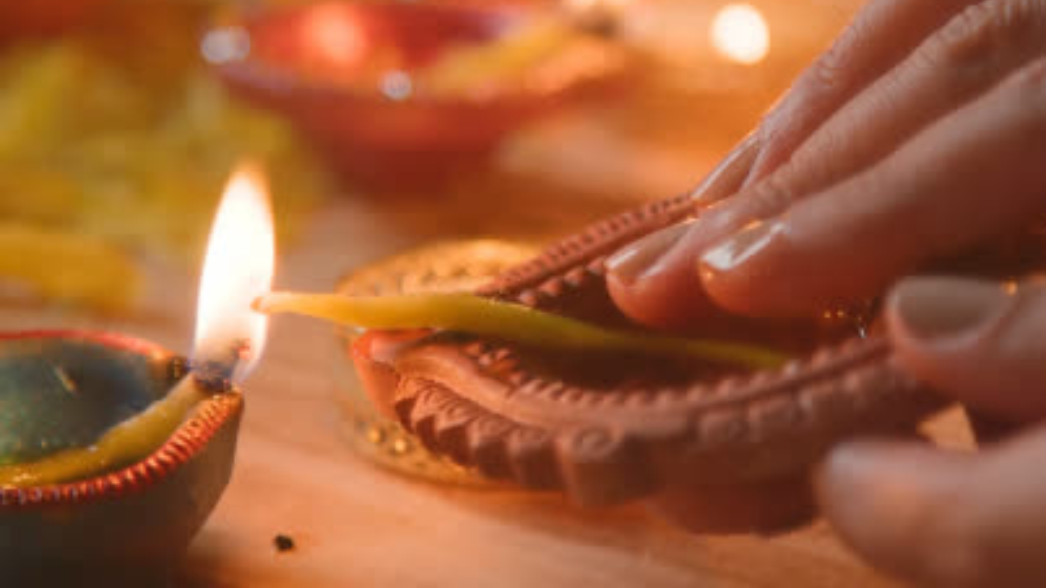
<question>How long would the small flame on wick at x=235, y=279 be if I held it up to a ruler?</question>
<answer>about 1 inch</answer>
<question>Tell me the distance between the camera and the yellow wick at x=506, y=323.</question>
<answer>about 8 inches</answer>
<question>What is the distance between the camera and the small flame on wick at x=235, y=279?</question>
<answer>about 9 inches</answer>
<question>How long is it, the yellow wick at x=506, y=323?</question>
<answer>about 2 inches</answer>
